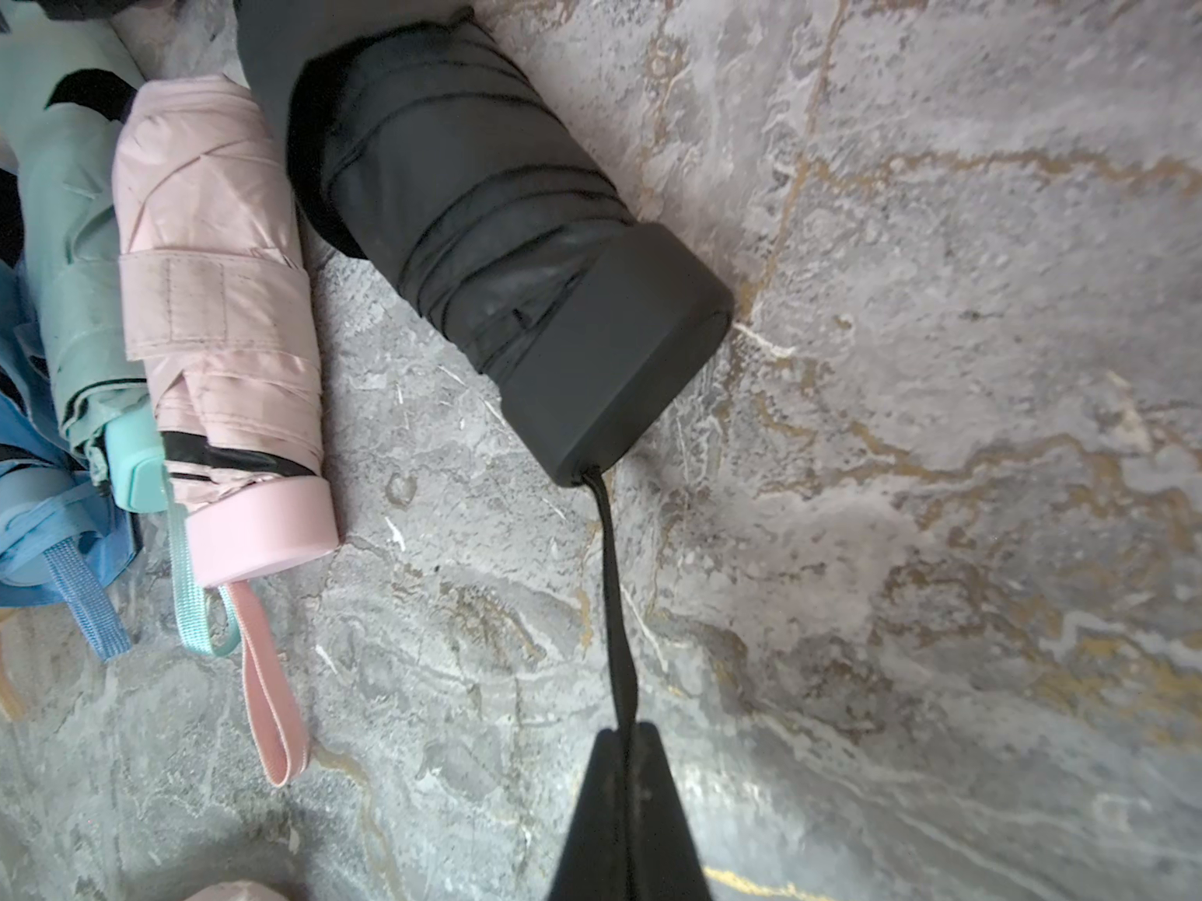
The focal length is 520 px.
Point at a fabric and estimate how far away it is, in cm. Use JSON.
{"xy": [221, 338], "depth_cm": 16.4}
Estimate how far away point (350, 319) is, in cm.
18.6
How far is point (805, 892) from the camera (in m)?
0.110
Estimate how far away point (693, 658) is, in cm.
12.3
